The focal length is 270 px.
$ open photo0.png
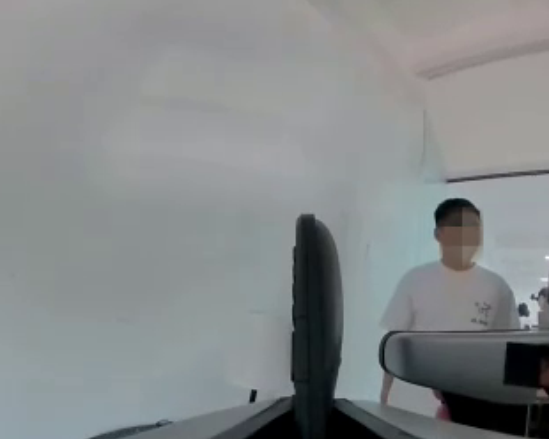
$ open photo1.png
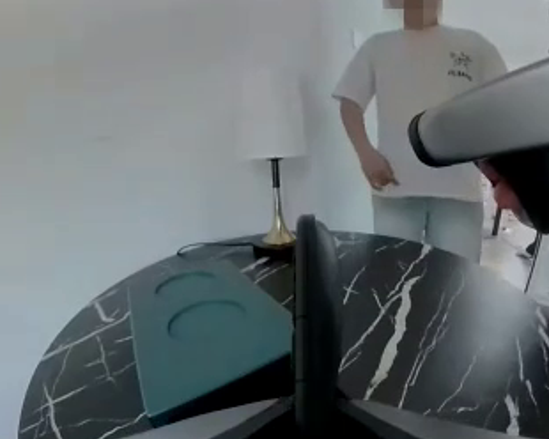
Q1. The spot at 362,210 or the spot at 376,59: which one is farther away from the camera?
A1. the spot at 362,210

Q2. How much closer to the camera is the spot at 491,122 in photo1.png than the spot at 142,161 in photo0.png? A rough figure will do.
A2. 61 cm

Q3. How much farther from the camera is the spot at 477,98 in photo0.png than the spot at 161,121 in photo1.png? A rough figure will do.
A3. 126 cm

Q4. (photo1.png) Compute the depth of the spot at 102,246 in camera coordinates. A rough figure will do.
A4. 54 cm

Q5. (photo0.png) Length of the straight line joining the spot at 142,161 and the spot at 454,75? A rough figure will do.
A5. 266 cm

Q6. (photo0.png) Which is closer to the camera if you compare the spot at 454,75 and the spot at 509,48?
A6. the spot at 509,48

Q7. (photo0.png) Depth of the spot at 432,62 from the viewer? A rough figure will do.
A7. 202 cm

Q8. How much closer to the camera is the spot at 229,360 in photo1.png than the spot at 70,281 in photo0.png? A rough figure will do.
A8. 35 cm

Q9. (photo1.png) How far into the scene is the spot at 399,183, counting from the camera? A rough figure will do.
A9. 72 cm

